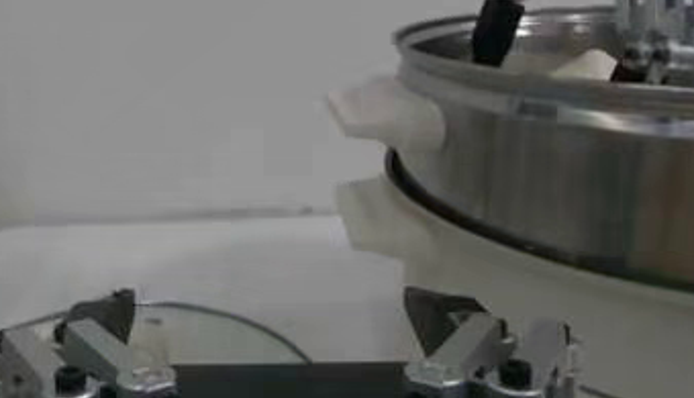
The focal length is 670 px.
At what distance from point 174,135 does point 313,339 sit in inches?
10.97

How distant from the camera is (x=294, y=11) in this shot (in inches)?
25.03

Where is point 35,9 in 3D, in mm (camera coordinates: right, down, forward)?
(-301, -183, 599)

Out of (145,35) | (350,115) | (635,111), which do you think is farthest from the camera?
(145,35)

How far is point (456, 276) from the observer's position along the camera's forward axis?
0.326m

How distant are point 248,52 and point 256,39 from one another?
14 mm

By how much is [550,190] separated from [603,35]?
0.247m

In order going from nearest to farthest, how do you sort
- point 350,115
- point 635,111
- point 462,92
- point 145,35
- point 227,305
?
point 635,111, point 462,92, point 350,115, point 227,305, point 145,35

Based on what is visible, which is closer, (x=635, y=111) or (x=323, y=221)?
(x=635, y=111)

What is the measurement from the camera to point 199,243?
63.1 centimetres

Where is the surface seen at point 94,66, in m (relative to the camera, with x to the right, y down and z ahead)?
(-0.249, -0.131, 0.627)

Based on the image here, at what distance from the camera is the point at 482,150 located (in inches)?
11.46

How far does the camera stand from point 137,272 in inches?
22.63

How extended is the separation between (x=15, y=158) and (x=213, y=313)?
0.996 ft

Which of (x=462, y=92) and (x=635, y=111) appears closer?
(x=635, y=111)

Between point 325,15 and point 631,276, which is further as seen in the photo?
point 325,15

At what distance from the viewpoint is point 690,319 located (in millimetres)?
263

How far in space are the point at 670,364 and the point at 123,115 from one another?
1.730 ft

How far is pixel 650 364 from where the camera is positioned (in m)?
0.277

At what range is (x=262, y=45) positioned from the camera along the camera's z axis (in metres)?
0.644

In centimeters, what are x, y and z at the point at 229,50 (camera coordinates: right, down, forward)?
(-11.5, -14.6, 64.0)

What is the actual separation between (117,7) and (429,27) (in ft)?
1.104

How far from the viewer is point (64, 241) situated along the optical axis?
62.6 cm
